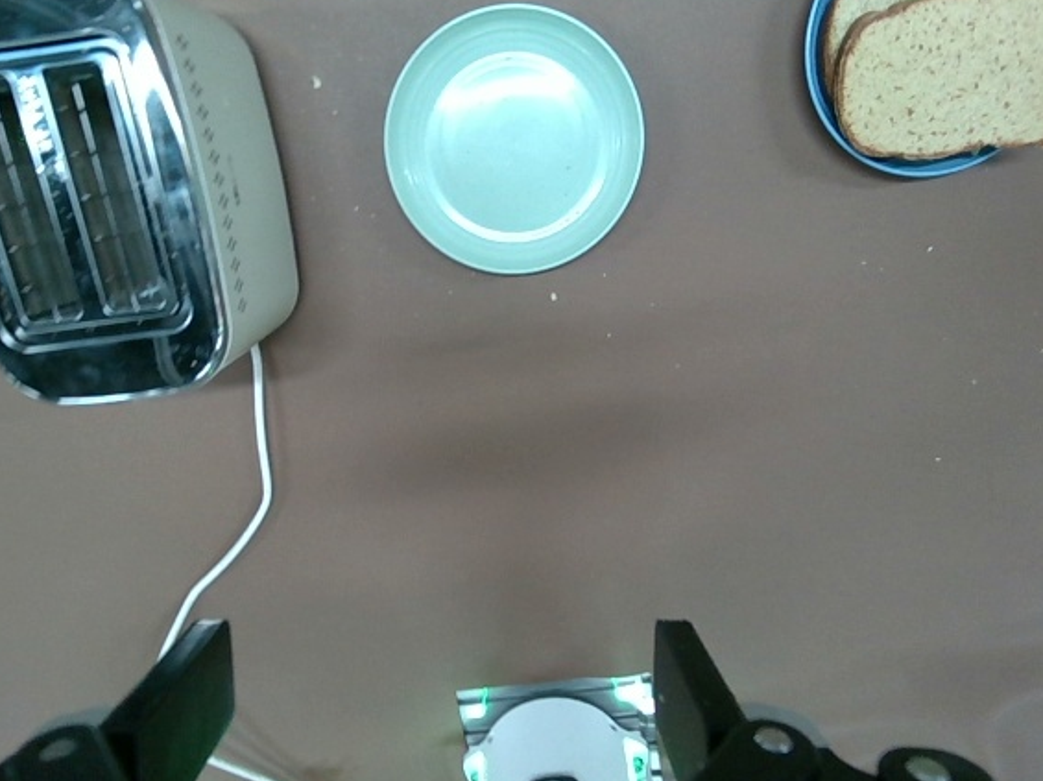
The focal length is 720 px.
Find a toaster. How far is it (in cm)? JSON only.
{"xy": [89, 115], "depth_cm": 41.1}
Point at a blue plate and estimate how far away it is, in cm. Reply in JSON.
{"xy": [515, 130], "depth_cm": 56.0}
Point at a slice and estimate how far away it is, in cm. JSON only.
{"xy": [947, 74], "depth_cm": 50.1}
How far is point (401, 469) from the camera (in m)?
0.652
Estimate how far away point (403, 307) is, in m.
0.608
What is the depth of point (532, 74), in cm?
54.7
